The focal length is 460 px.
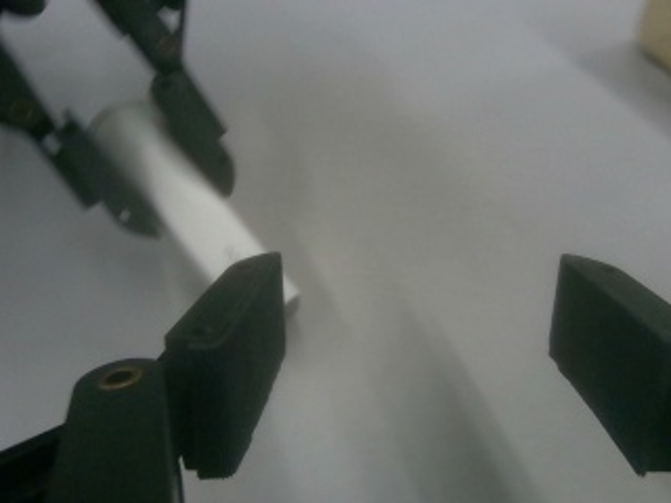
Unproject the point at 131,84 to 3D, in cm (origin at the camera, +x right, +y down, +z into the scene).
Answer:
(-10.9, -9.0, 25.6)

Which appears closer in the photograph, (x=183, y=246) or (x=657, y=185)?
(x=183, y=246)

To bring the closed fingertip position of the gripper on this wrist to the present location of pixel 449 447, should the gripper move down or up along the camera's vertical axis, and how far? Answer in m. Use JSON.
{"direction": "down", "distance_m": 0.051}

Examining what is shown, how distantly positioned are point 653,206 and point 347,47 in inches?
7.00

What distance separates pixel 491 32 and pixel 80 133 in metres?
0.22

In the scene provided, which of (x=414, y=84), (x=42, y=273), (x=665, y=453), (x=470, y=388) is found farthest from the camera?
(x=414, y=84)

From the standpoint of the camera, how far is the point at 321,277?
17.1cm

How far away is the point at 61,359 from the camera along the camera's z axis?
165 mm

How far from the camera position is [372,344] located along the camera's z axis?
153 millimetres

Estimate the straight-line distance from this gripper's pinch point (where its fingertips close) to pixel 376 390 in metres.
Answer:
0.05

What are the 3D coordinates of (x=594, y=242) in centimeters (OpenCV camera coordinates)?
(9.9, -0.4, 16.5)

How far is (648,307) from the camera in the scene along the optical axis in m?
0.07

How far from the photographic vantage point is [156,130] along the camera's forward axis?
156 mm

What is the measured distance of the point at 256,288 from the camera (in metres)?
0.08

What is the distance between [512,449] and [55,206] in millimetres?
205

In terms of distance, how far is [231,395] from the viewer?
0.224ft

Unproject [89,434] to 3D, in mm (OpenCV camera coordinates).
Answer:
(-28, 21, 55)

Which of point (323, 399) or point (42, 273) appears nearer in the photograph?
point (323, 399)

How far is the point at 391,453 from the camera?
133mm

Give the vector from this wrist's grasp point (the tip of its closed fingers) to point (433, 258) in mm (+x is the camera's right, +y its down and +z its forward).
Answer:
(17, -4, 59)

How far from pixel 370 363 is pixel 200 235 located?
0.07 metres

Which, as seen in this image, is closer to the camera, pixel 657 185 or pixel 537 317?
pixel 537 317

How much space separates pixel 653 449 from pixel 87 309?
17.8 cm

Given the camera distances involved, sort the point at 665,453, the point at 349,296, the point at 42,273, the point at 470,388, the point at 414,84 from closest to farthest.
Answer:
the point at 665,453, the point at 470,388, the point at 349,296, the point at 42,273, the point at 414,84

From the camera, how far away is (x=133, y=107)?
0.16 metres

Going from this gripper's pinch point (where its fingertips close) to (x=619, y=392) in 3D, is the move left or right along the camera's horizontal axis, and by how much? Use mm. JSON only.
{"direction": "right", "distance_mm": 28}

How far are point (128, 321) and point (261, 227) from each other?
0.06 m
